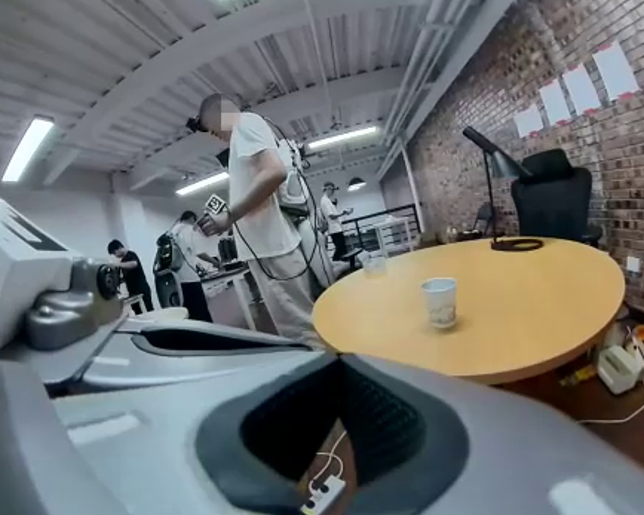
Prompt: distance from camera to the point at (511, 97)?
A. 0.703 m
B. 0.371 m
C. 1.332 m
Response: C

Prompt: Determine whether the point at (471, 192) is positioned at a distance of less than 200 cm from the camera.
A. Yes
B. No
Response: B

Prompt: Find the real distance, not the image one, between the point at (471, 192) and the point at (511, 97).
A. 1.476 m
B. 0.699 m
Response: A

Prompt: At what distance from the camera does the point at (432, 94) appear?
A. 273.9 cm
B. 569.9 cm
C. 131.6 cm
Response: A

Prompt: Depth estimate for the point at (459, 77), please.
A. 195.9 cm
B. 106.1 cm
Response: A

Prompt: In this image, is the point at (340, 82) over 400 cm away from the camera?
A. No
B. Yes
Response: A

